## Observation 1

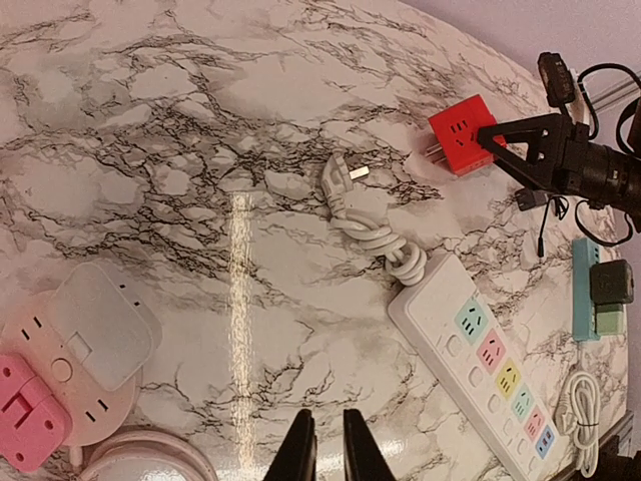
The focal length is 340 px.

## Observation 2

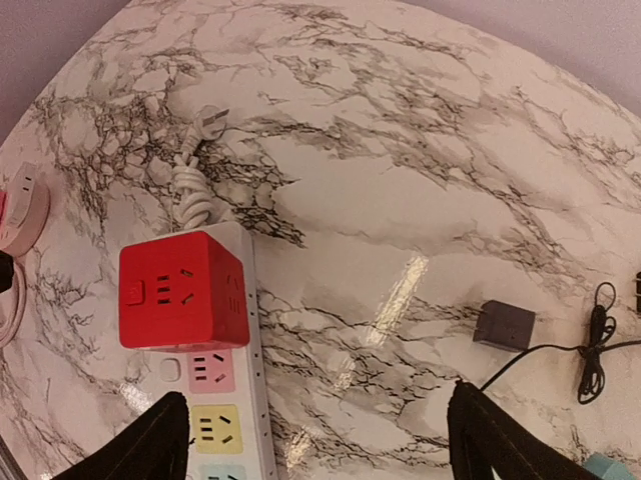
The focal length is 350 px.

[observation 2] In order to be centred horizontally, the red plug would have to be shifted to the right.
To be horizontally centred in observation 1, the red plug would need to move left.
